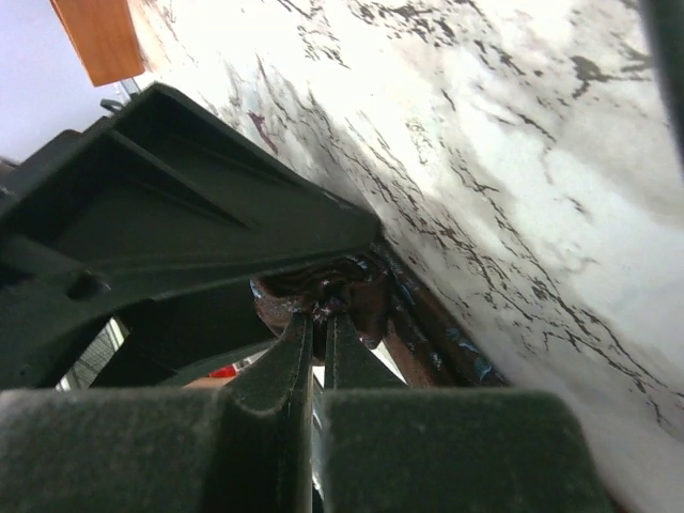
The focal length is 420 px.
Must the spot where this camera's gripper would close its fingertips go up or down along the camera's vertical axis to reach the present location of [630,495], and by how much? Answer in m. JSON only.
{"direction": "down", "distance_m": 0.033}

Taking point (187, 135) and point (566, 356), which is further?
point (187, 135)

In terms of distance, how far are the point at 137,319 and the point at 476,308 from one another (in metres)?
0.130

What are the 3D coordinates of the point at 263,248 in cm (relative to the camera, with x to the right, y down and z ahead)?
(-2.3, -0.3, 11.8)

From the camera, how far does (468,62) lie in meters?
0.077

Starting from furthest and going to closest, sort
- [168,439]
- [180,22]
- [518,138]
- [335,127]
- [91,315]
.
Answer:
[180,22], [335,127], [91,315], [518,138], [168,439]

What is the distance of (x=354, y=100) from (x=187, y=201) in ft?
0.184

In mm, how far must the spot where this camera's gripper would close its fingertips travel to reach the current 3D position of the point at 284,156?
74

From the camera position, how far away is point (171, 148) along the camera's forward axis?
135 mm

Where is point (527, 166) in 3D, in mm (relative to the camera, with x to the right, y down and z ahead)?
(33, -17, 76)

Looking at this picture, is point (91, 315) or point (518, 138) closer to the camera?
point (518, 138)

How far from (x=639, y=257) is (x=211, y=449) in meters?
0.068

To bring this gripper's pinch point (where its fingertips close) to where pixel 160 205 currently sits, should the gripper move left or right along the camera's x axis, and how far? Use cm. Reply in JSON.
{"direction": "left", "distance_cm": 4.8}

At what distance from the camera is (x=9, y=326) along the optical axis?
0.298ft

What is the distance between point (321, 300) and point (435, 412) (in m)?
0.105

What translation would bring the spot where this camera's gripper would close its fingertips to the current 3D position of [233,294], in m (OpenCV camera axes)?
(-0.040, -0.005, 0.026)

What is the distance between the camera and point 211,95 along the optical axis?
241 millimetres

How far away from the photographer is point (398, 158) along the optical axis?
110 millimetres

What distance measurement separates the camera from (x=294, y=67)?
13.7 cm

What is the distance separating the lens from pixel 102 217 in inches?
4.58

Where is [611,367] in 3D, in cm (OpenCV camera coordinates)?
(5.2, 2.1, 8.0)

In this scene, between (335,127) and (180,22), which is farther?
(180,22)

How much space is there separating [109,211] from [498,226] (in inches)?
4.08

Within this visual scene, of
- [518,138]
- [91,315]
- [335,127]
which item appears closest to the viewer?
[518,138]

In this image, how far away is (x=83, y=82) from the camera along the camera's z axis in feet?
2.285

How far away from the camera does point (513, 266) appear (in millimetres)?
91

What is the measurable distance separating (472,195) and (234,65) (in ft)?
0.461
